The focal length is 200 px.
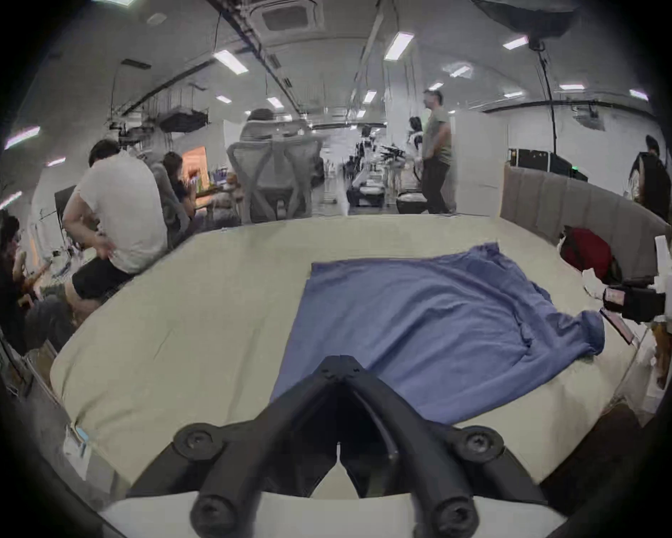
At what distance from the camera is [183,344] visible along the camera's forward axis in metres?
0.307

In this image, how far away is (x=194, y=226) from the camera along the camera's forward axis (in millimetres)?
1311

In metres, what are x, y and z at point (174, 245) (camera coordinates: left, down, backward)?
(1.214, -0.181, -1.215)

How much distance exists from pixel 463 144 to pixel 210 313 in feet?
11.392

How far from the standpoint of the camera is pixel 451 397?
0.650 ft

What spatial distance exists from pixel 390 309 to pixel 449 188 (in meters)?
3.353

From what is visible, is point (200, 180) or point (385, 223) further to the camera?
point (200, 180)

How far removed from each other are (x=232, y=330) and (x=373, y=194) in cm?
354.9

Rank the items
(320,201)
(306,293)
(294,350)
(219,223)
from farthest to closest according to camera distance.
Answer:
(320,201)
(219,223)
(306,293)
(294,350)

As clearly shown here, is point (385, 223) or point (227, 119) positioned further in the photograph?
point (227, 119)

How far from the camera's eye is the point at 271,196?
3.544ft

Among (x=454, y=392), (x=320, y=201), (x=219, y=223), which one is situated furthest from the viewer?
(x=320, y=201)

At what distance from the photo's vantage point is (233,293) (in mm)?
464

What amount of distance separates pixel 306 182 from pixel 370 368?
1.100 m

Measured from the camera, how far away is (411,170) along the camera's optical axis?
270.5 centimetres

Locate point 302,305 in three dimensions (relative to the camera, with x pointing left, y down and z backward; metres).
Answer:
(0.068, 0.074, -0.401)

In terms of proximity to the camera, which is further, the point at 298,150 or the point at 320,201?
the point at 320,201

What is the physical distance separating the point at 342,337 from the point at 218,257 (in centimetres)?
61.2

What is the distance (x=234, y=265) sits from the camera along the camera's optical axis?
0.612m

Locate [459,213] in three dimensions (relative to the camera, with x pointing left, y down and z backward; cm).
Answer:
(-194.9, -88.8, -277.6)

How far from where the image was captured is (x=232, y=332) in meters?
0.341

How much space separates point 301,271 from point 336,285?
0.134 m

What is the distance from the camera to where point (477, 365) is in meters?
0.232
